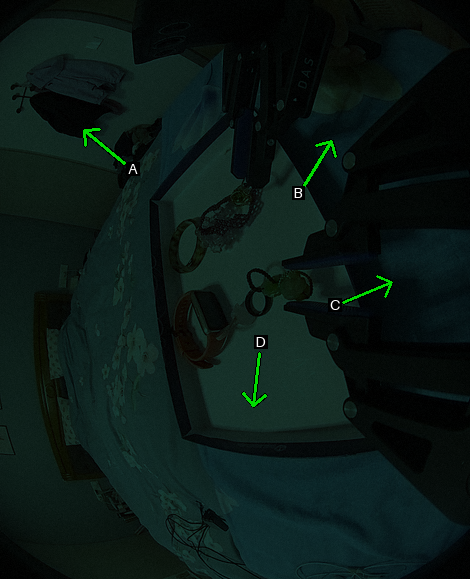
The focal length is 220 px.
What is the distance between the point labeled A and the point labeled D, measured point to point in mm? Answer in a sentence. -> The 3D distance between the point labeled A and the point labeled D comes to 1818 millimetres.
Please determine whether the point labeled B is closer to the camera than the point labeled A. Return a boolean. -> true
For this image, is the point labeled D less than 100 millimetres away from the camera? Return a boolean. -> false
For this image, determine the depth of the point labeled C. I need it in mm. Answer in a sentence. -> The estimated depth of the point labeled C from the camera is 107 millimetres.
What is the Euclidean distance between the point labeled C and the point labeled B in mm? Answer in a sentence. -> The real-world distance between the point labeled C and the point labeled B is approximately 117 millimetres.
